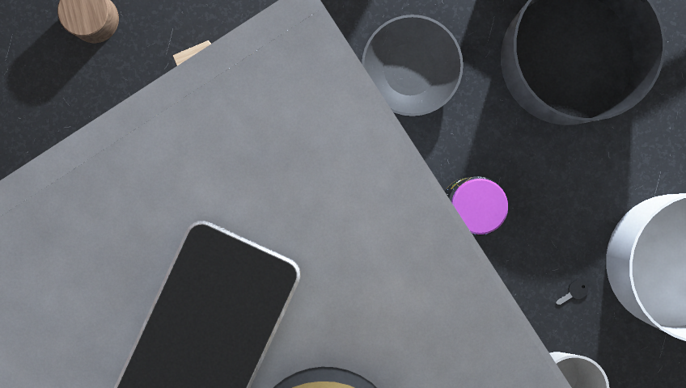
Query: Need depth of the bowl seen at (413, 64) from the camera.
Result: 106.2 centimetres
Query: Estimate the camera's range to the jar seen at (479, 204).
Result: 96.9 centimetres
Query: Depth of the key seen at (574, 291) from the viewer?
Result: 106.4 centimetres
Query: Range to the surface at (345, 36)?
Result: 106.6 centimetres
